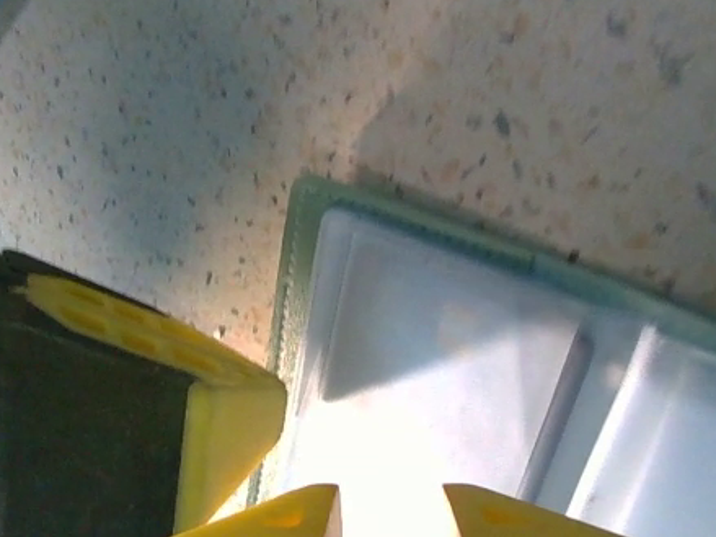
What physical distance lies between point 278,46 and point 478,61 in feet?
0.170

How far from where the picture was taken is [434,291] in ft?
0.424

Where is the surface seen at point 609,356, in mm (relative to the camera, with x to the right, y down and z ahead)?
(46, 16, 115)

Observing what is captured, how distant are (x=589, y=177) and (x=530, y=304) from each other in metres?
0.026

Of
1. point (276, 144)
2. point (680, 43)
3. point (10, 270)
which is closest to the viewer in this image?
point (680, 43)

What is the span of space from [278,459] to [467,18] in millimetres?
120

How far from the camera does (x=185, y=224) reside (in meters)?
0.185

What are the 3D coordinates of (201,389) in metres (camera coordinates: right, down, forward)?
(-0.029, 0.023, 0.121)

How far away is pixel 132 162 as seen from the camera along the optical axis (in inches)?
7.57

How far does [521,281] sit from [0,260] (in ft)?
0.357

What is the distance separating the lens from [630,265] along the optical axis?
11.7 centimetres

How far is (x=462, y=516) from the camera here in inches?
3.03

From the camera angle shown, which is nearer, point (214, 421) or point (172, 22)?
point (214, 421)

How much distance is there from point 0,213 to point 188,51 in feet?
0.397

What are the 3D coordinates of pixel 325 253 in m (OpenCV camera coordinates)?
(-0.007, -0.003, 0.148)

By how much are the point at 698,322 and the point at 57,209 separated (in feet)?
0.651

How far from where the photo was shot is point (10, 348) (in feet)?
0.343

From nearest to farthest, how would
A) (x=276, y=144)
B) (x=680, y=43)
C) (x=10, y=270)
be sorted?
(x=680, y=43), (x=10, y=270), (x=276, y=144)

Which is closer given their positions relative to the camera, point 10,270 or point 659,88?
point 659,88

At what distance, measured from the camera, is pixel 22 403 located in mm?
107

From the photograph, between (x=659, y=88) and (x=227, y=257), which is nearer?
(x=659, y=88)

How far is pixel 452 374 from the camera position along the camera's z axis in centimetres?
13.1

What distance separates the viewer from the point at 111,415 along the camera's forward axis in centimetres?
11.4
